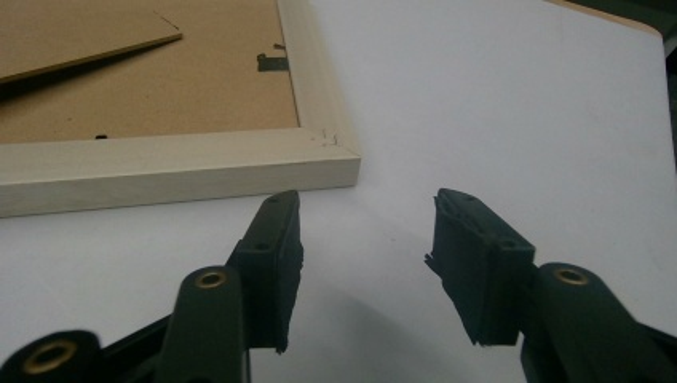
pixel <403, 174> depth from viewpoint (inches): 6.9
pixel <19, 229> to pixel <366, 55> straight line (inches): 8.5
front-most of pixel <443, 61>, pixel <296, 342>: pixel <296, 342>
